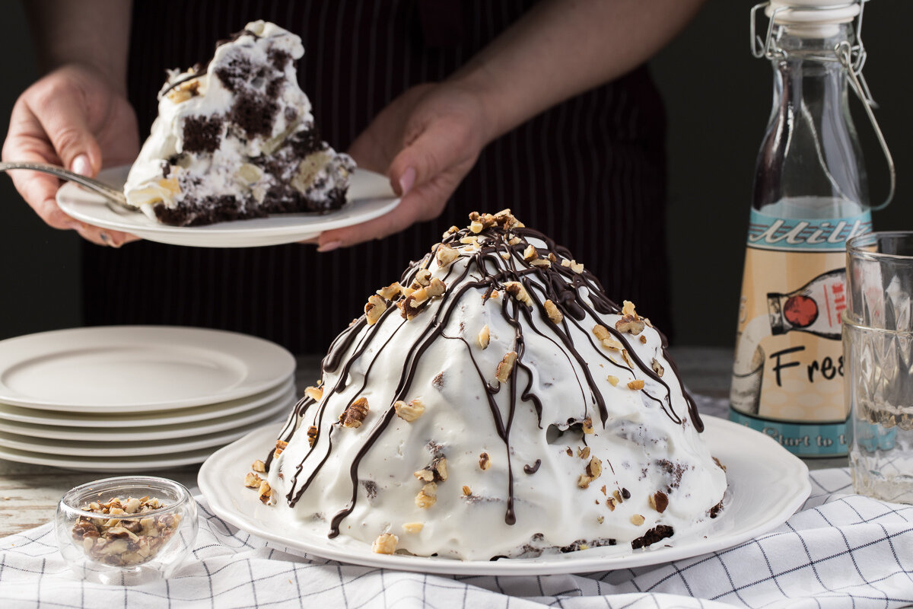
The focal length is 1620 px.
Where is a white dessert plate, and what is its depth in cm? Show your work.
Location: (740, 517)
Endpoints: (220, 517), (804, 498)
Size in the image = √((804 - 220)² + (517 - 498)²) = 584 px
True size ≈ 31.6 cm
Distance from the camera = focal length × true size / size in the image = 1620 × 31.6 / 584 = 87.7 cm
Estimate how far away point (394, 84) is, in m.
1.372
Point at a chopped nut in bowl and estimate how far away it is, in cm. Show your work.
Location: (126, 530)
Endpoints: (56, 537), (195, 521)
Size in the image = √((195 - 56)² + (537 - 521)²) = 140 px
True size ≈ 7.3 cm
Distance from the camera = focal length × true size / size in the image = 1620 × 7.3 / 140 = 84.5 cm
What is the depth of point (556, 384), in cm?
84.6
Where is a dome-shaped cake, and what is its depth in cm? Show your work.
Location: (494, 415)
Endpoints: (291, 418), (695, 411)
Size in the image = √((695 - 291)² + (418 - 411)²) = 404 px
True size ≈ 21.3 cm
Distance from the camera = focal length × true size / size in the image = 1620 × 21.3 / 404 = 85.4 cm
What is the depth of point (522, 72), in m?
1.316
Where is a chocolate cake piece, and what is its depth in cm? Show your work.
Location: (237, 140)
Endpoints: (138, 207), (303, 92)
Size in the image = √((303 - 138)² + (207 - 92)²) = 201 px
True size ≈ 14.3 cm
Distance from the camera = focal length × true size / size in the image = 1620 × 14.3 / 201 = 115.3 cm
